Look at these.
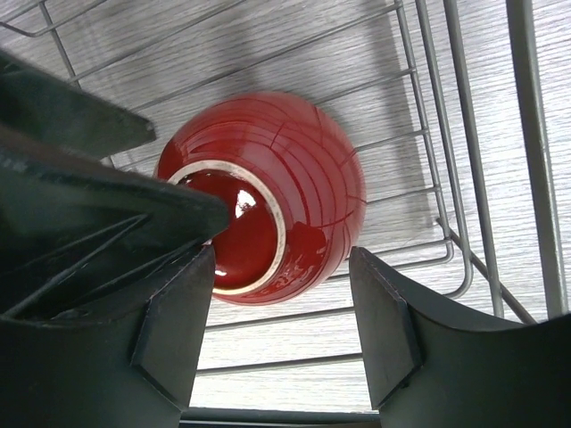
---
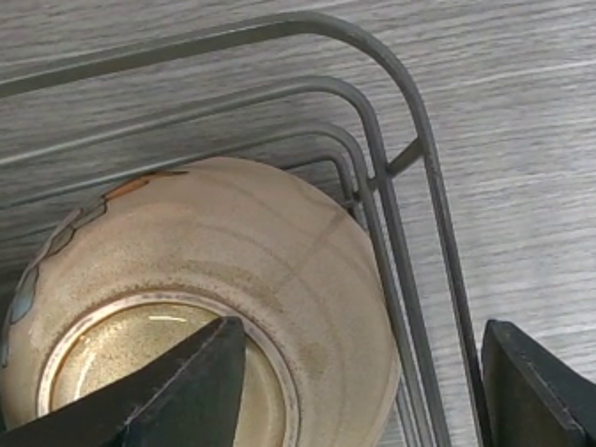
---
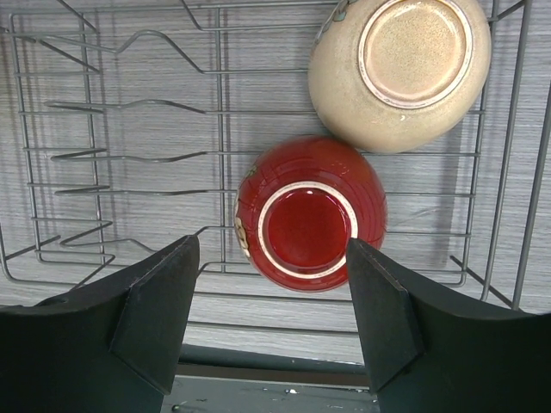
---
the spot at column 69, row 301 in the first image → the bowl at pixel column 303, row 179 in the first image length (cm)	9
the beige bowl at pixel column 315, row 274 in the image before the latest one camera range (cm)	16
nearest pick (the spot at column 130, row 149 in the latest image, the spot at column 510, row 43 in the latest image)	spot at column 510, row 43 in the latest image
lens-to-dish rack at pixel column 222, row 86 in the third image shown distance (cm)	27
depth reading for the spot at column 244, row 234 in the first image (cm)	14
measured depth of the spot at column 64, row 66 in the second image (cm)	24
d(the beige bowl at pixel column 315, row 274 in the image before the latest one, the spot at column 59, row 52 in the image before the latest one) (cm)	14
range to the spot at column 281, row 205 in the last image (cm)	20
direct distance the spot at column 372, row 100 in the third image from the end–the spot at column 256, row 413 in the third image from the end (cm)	26
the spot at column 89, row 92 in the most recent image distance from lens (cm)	27
